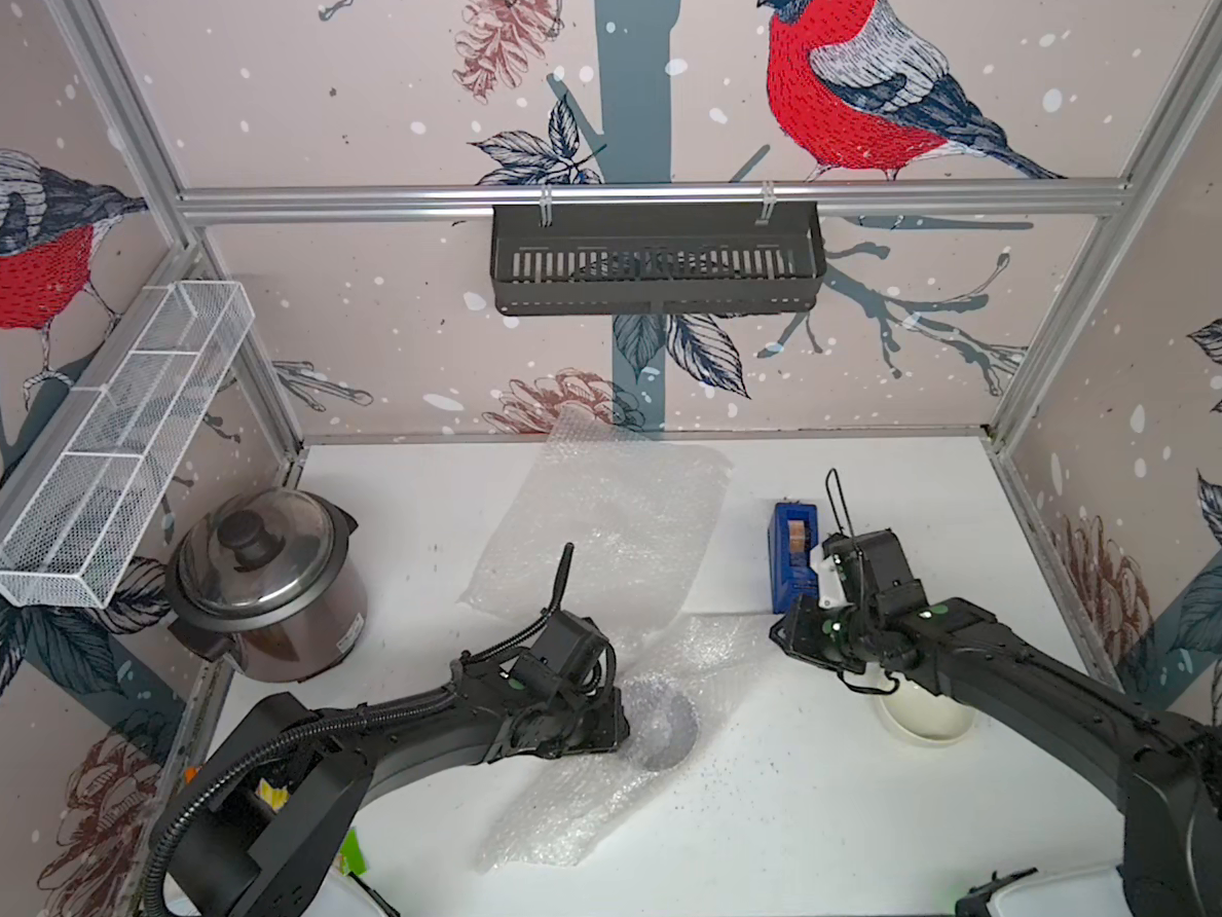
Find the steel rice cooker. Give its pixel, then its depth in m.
(266, 582), 0.856 m
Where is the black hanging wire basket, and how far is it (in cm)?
(583, 264), 108.3 cm
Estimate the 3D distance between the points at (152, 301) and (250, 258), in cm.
17.7
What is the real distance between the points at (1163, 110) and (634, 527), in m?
0.820
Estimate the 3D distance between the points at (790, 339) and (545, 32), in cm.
54.8
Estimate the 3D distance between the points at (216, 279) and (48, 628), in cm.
50.7
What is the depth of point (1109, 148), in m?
0.914
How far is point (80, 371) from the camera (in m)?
0.804
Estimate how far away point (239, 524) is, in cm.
85.2
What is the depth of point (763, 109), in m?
0.900
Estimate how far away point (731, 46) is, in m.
0.851
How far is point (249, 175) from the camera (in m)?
0.930
